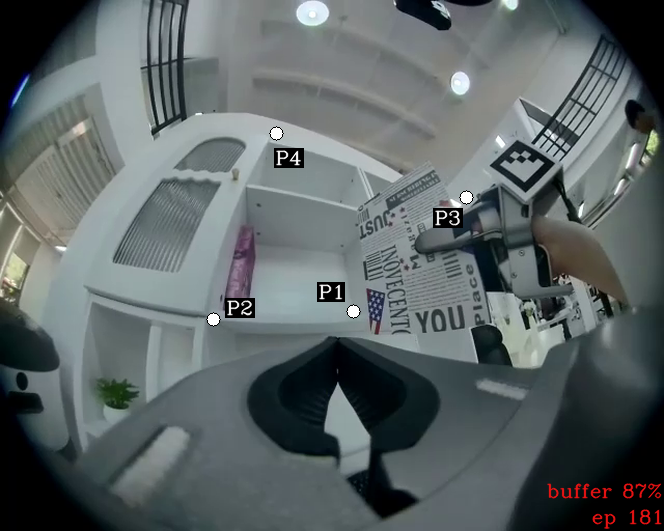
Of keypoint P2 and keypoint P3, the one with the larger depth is keypoint P3.
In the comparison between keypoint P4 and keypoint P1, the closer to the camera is keypoint P1.
